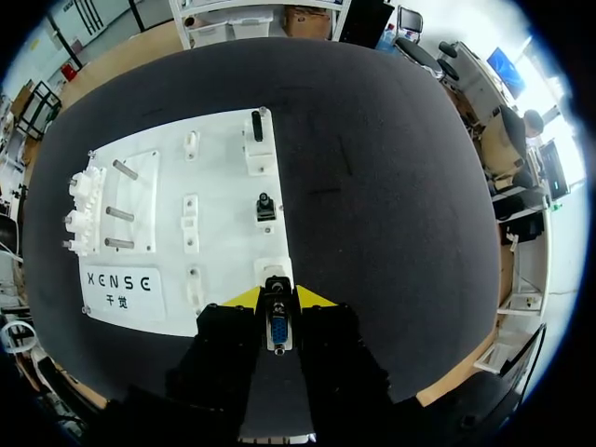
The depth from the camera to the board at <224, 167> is 19.7 cm.
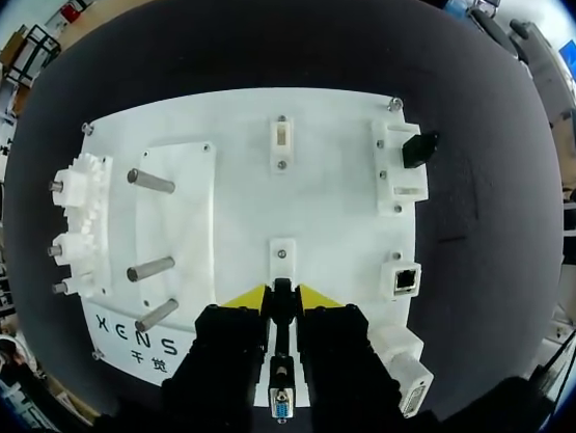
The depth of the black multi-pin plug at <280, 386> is 9.6 cm.
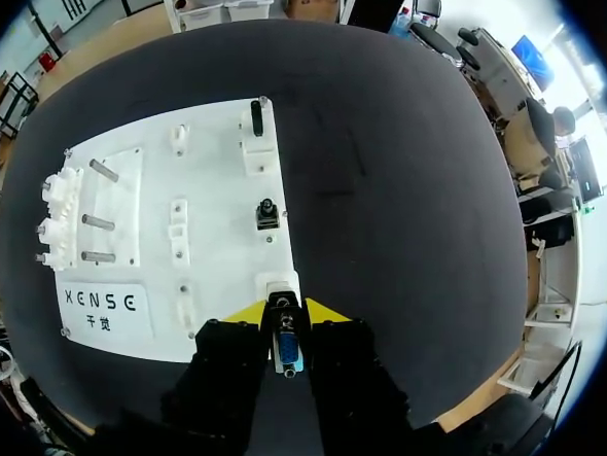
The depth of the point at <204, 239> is 16.9 cm.
